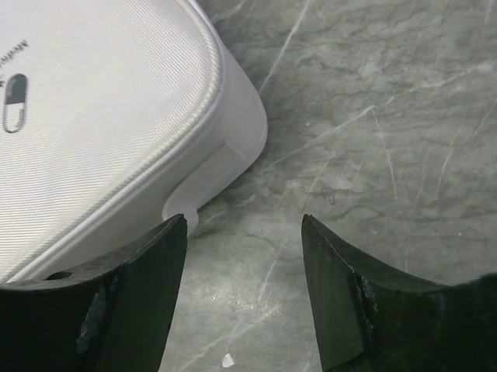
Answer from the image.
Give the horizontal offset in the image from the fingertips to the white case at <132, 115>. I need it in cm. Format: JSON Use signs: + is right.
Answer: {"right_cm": -6.0}
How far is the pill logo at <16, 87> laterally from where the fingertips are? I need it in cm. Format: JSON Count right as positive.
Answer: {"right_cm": -15.0}
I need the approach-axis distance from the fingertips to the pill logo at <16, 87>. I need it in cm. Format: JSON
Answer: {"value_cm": 9.1}
